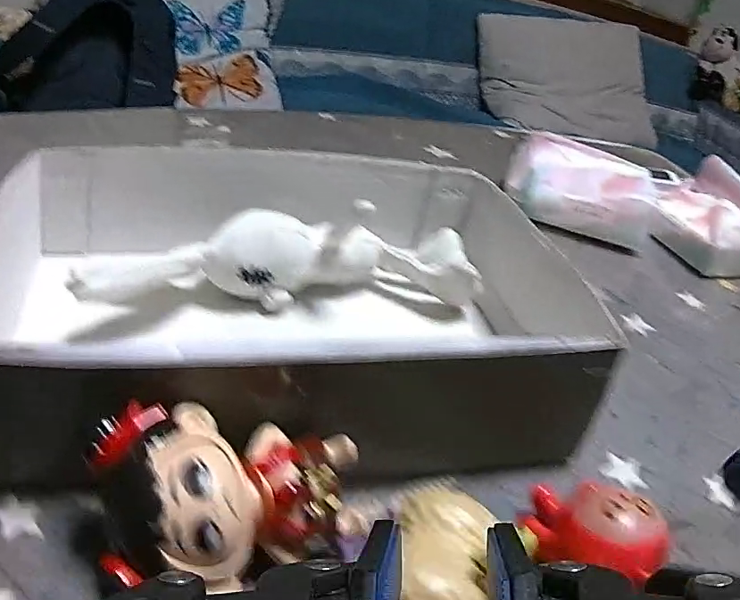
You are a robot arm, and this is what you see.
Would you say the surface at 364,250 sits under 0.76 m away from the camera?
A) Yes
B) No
A

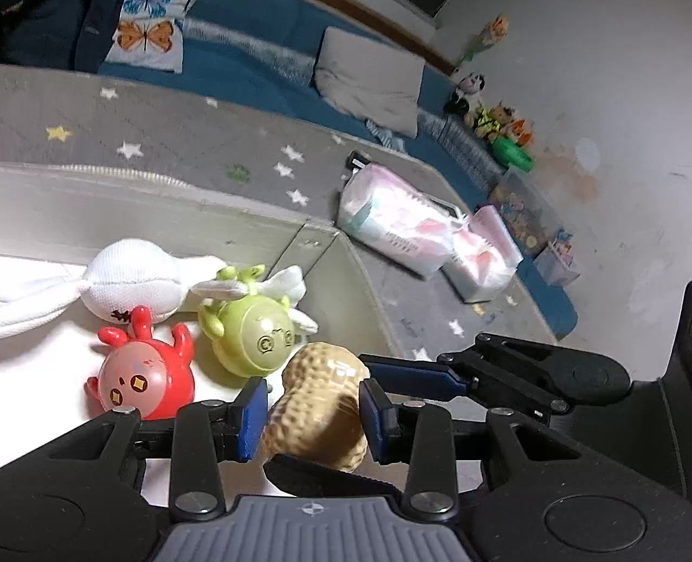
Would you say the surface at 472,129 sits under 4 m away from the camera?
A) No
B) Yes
B

